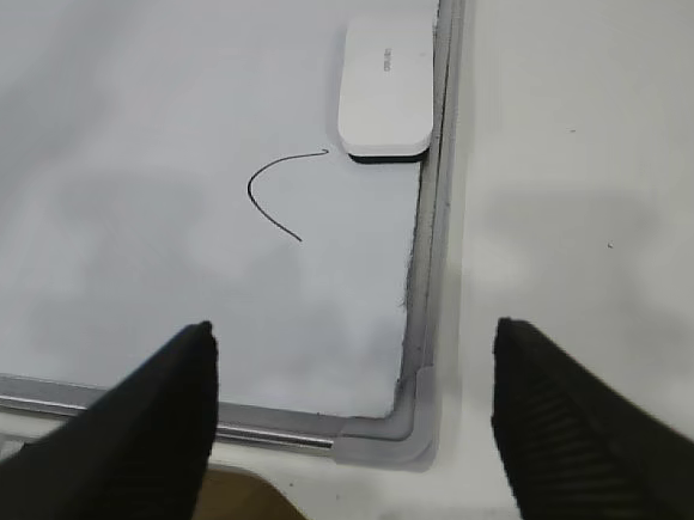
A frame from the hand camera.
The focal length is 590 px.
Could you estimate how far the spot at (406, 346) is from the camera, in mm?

It's 323 mm away.

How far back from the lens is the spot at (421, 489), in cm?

29.8 cm from the camera.

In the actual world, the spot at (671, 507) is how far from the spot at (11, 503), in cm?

The distance is about 7.0 cm.

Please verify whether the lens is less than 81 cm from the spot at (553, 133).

Yes

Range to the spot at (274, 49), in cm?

Approximately 46.0 cm.

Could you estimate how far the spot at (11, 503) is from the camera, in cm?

Estimated at 6.5 cm.

